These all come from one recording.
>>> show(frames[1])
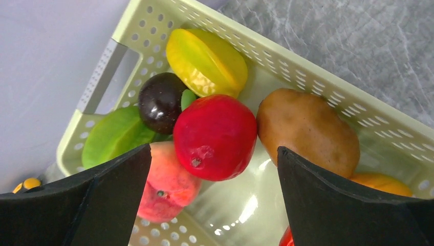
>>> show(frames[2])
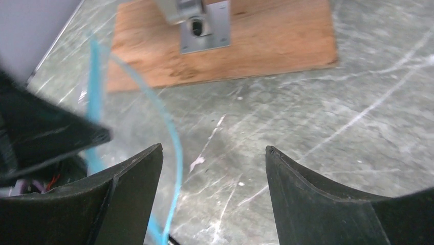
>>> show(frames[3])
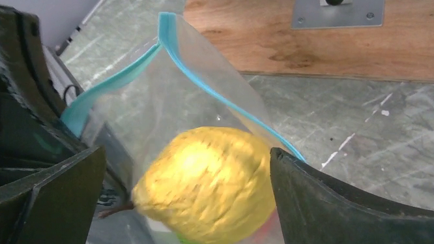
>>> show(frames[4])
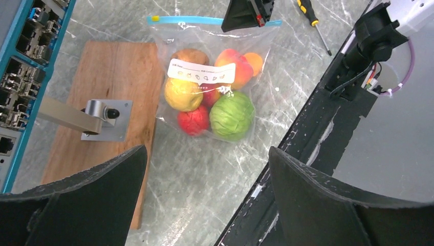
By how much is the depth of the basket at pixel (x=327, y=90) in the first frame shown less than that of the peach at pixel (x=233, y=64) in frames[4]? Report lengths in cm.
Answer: 26.1 cm.
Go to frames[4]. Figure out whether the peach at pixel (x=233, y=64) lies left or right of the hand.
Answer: Right.
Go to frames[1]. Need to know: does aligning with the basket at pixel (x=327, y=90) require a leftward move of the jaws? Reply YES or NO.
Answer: NO.
